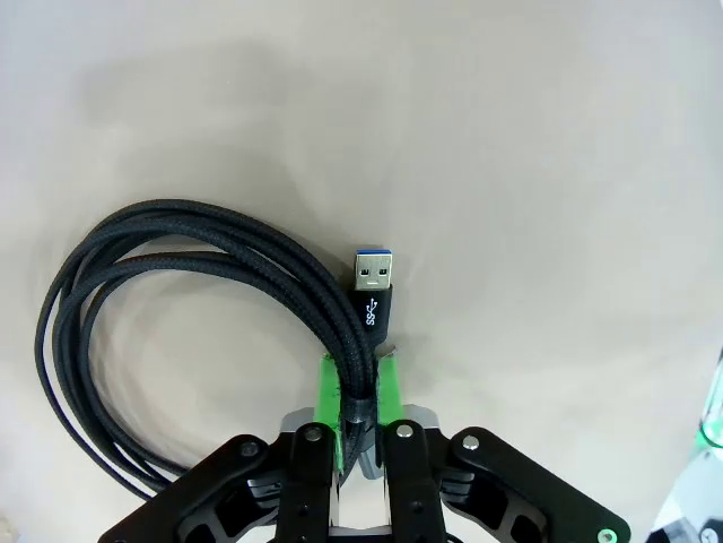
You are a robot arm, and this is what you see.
Q1. How much is the distance from the surface at 510,177 to the surface at 506,37 in cm?
A1. approximately 4.6 cm

Q2. How far is the surface at 680,149 from the surface at 102,252 in cm?
A2. approximately 22.3 cm

Q3. distance camera the surface at 506,37
(Unit: cm)
A3. approximately 10.9 cm

Q4. Camera-to-surface at 423,191 range in cm?
A4. approximately 12.8 cm

Q5. Out of the surface at 510,177 and the surface at 332,442, which is closer in?
A5. the surface at 332,442

Q6. distance from camera to the surface at 680,149 in cm?
A6. approximately 11.9 cm

Q7. Which one is more in the foreground, the surface at 102,252 or the surface at 447,25?
A7. the surface at 447,25

